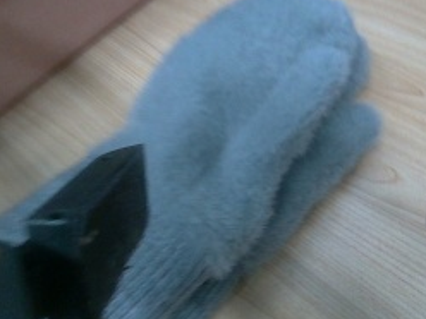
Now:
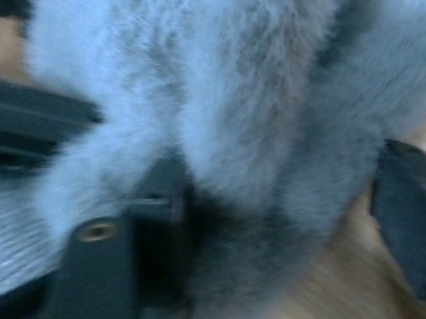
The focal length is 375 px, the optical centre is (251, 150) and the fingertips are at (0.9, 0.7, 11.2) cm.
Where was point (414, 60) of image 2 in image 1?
[345, 141]
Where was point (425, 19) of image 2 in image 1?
[347, 122]
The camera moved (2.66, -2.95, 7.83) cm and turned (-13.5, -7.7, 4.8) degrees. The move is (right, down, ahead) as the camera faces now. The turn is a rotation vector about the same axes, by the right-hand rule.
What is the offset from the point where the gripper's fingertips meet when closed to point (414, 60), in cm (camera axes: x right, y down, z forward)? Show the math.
In image 1: (345, 141)
Lens distortion: small
Corrected for the turn = (345, 141) rotated by (13.5, 7.7, -4.8) degrees = (401, 37)
Disparity in y = 37 − 60 = -23 px
Pixels from centre = 37 − 150 = -113 px
Depth = (focal length × move down − pixels from centre × move ahead) ÷ disparity = (375 × (-2.95) − (-113) × 7.83) ÷ (-23) = (-1106.25 − (-884.79)) ÷ (-23) = -221.46 ÷ (-23) = 9.6 cm
Right of the camera = (x − centre x) × depth ÷ focal length = (414 − 251) × 9.6 ÷ 375 = 4.2 cm
Down from the camera = (y − centre y) × depth ÷ focal length = (60 − 150) × 9.6 ÷ 375 = -2.3 cm
Offset = (right, down, depth) − fingertips = (4.2, -2.3, 9.6) − (0.9, 0.7, 11.2) = (3.3, -3.0, -1.6) cm
Would closing now pinch that exact spot? no
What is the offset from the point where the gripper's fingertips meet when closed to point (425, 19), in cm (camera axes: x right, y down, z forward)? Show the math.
In image 1: (347, 122)
Lens distortion: small, but there's too little parallax to triangulate reliably
Depth ≈ 8.9 cm
Right of the camera = (x − centre x) × depth ÷ focal length = (425 − 251) × 8.9 ÷ 375 = 4.1 cm
Down from the camera = (y − centre y) × depth ÷ focal length = (19 − 150) × 8.9 ÷ 375 = -3.1 cm
Offset = (right, down, depth) − fingertips = (4.1, -3.1, 8.9) − (0.9, 0.7, 11.2) = (3.2, -3.8, -2.3) cm
Would closing now pinch that exact spot? no
